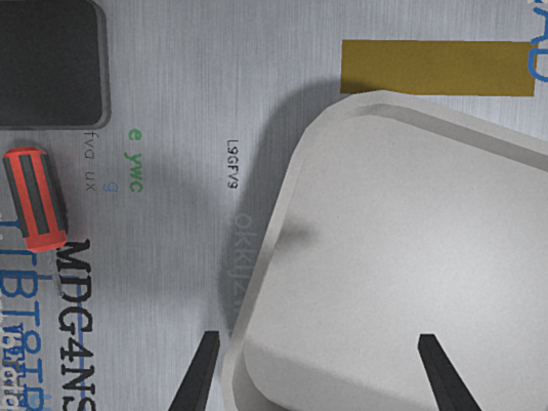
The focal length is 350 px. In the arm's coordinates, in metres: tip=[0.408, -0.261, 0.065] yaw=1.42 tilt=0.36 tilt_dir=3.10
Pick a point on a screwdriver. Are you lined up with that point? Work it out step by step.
Screwdriver: pixel (36, 203)
Going straight down, the gripper lands at: (315, 276)
Offset right in the image ≈ -0.163 m
Offset up in the image ≈ 0.044 m
Image right, in the arm's axes = (cos(yaw), sin(yaw)) = (cos(1.42), sin(1.42)) = (0.150, 0.989)
Image up, in the arm's axes = (-sin(yaw), cos(yaw)) = (-0.989, 0.150)
Move = offset right * image right + offset up * image up = -0.163 * (0.150, 0.989) + 0.044 * (-0.989, 0.150) = (-0.068, -0.155) m
Target = tip + move = (0.408, -0.261) + (-0.068, -0.155) = (0.340, -0.416) m
Length of the move = sqrt((-0.068)^2 + (-0.155)^2) = 0.169 m
Lined up (within 0.02 m)? 0.169 >= 0.02, so no
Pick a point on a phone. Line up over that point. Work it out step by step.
Phone: pixel (38, 65)
Going straight down, the gripper lands at: (315, 276)
Offset right in the image ≈ -0.167 m
Offset up in the image ≈ 0.125 m
Image right, in the arm's axes = (cos(yaw), sin(yaw)) = (cos(1.42), sin(1.42)) = (0.150, 0.989)
Image up, in the arm's axes = (-sin(yaw), cos(yaw)) = (-0.989, 0.150)
Move = offset right * image right + offset up * image up = -0.167 * (0.150, 0.989) + 0.125 * (-0.989, 0.150) = (-0.149, -0.146) m
Target = tip + move = (0.408, -0.261) + (-0.149, -0.146) = (0.259, -0.407) m
Length of the move = sqrt((-0.149)^2 + (-0.146)^2) = 0.209 m
Already lined up (within 0.02 m)? 0.209 >= 0.02, so no
